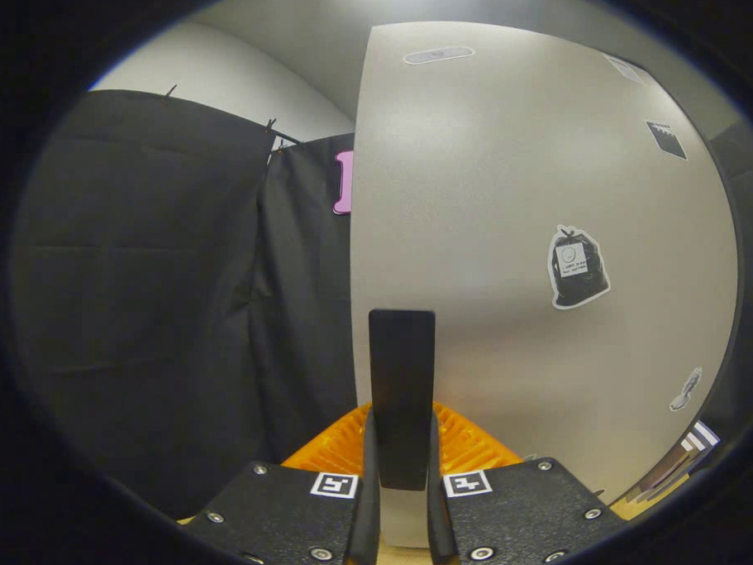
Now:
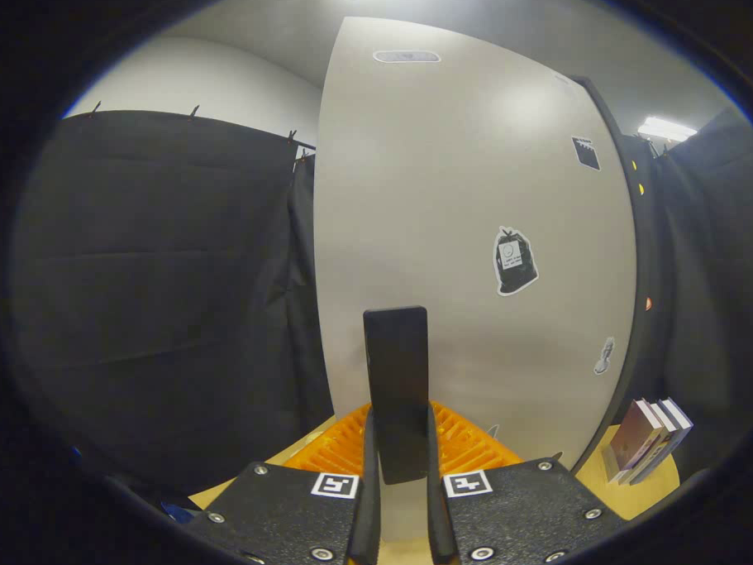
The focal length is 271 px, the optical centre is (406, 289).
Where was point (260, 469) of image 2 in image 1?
on the gripper
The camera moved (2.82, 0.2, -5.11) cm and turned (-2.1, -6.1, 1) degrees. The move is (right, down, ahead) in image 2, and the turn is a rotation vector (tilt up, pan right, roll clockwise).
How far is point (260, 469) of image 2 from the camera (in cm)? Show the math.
Match in image 1: it moves with the camera, so can't triangulate
Depth by eye ≈ 6.2 cm
